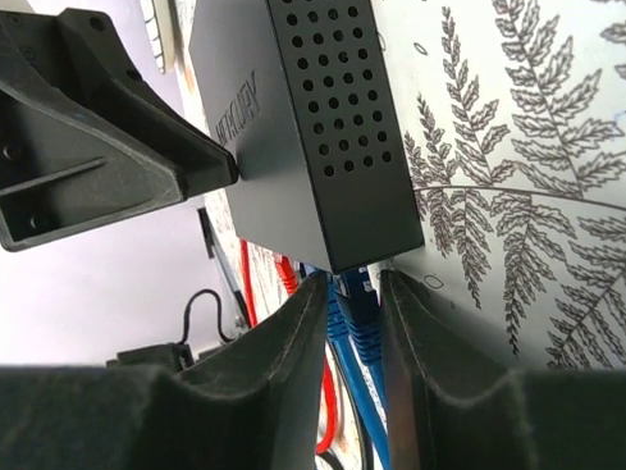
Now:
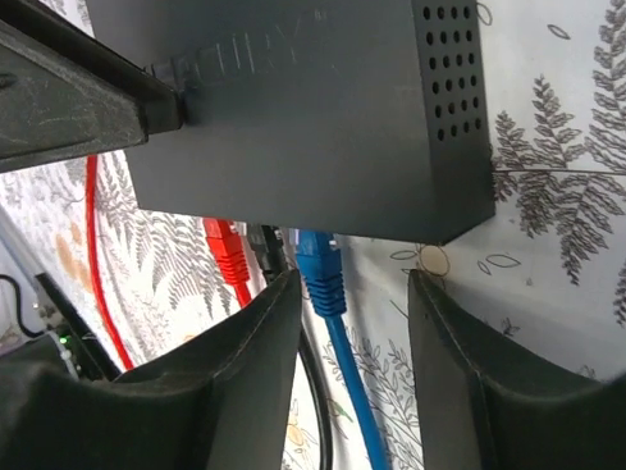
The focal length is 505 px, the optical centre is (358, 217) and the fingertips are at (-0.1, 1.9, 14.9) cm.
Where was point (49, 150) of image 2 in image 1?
[126, 209]
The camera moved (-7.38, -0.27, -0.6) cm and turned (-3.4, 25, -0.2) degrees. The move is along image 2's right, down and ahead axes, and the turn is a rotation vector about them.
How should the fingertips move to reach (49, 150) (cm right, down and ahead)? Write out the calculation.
Match in image 1: (126, 209)
Lens distortion: small
Without the rotation = (126, 209) rotated by (3.4, -25, 0.2) degrees = (-239, 167)
Shift in x = -239 - 49 = -288 px
Pixels from centre = -239 - 358 = -597 px
Depth = (focal length * move right - pixels from centre * move ahead) / shift = (505 * (-7.38) - (-597) * (-0.6)) / (-288) = (-3726.9 - 358.2) / (-288) = -4085.1 / (-288) = 14.2 cm
Right of the camera = (x - centre x) * depth / focal length = (49 - 358) * 14.2 / 505 = -8.7 cm
Down from the camera = (y - centre y) * depth / focal length = (150 - 217) * 14.2 / 505 = -1.9 cm
Offset = (right, down, depth) - fingertips = (-8.7, -1.9, 14.2) - (-0.1, 1.9, 14.9) = (-8.6, -3.8, -0.7) cm
Would the fingertips close on that exact spot? no
